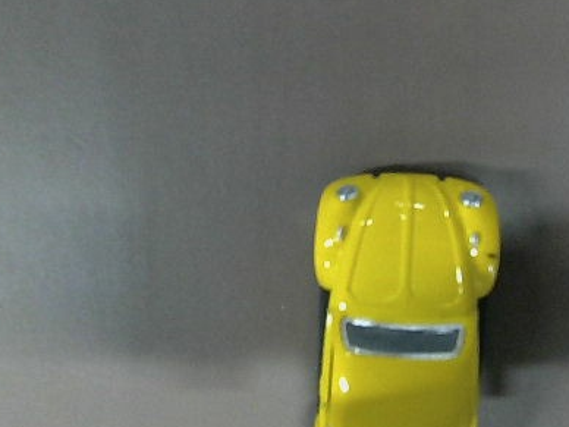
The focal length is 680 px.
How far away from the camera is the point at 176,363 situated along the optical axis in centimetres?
21.1

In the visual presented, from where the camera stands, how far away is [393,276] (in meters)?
0.166

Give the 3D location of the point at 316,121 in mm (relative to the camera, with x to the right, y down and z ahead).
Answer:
(9, -26, 192)

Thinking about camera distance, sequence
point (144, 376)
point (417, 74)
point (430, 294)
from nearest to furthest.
1. point (430, 294)
2. point (417, 74)
3. point (144, 376)

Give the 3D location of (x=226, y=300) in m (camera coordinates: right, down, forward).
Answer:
(-0.017, 0.026, 0.205)

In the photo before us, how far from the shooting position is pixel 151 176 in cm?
20.3

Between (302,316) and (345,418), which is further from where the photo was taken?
(302,316)

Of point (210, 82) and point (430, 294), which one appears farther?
point (210, 82)

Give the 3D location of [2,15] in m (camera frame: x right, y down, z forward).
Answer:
(-0.078, -0.055, 0.201)

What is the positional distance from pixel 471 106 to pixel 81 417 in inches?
6.00

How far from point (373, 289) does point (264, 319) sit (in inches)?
1.93

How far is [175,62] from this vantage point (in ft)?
0.643

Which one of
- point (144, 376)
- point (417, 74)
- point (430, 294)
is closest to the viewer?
point (430, 294)

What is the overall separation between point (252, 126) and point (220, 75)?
17 mm

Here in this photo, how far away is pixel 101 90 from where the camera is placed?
0.201 meters

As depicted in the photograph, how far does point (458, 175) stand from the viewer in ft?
0.617

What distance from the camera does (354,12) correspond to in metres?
0.186

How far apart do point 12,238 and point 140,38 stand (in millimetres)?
71

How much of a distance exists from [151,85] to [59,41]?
0.093 ft

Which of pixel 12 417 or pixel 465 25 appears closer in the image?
pixel 465 25

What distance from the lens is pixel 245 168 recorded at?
0.198 meters

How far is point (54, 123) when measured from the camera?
20.4cm

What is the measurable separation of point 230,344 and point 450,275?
0.076 m
